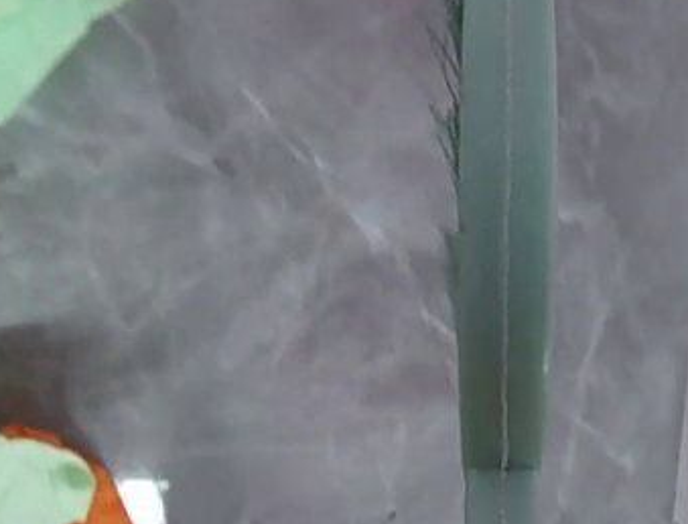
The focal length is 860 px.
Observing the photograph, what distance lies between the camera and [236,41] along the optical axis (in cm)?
26.9

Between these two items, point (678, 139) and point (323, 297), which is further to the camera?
point (678, 139)

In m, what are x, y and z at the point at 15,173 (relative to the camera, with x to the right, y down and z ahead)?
(-0.100, -0.024, 0.243)

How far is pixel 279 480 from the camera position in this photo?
0.305 metres

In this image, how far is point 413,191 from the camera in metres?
0.310

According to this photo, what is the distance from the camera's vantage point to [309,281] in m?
0.296

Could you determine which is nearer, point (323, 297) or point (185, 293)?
point (185, 293)

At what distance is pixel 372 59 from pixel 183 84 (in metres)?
0.069

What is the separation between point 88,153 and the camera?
0.830 feet

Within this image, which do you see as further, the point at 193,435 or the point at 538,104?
the point at 193,435

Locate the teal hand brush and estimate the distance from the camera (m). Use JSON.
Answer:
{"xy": [504, 159], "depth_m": 0.079}

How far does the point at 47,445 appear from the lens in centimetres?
22.6

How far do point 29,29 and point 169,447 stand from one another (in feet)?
0.469

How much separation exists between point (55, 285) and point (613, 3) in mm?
250

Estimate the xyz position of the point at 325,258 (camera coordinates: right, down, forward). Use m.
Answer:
(-0.006, -0.001, 0.298)

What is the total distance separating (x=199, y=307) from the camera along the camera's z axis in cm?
27.9

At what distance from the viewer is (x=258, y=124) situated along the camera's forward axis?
27.8 centimetres

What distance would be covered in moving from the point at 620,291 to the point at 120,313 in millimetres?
220
